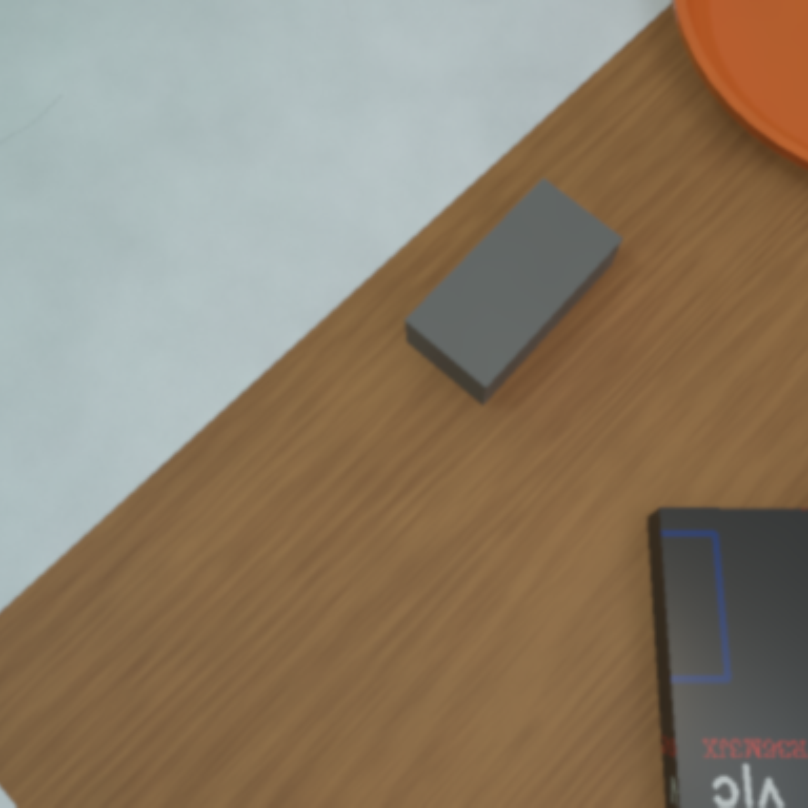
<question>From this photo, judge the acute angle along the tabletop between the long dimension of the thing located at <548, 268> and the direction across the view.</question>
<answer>48 degrees</answer>
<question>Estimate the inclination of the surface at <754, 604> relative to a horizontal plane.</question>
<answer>0 degrees</answer>
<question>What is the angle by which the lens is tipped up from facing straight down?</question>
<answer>17 degrees</answer>
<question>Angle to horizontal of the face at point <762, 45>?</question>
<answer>0 degrees</answer>
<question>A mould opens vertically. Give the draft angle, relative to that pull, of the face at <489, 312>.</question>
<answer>90 degrees</answer>
